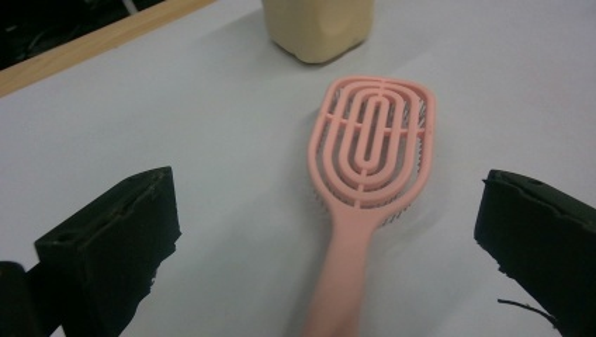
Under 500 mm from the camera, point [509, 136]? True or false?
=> True
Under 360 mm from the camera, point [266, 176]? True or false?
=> True
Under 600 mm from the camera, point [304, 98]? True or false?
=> True
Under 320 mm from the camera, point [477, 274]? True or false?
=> True
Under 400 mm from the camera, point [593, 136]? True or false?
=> True
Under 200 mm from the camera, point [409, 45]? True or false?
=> False
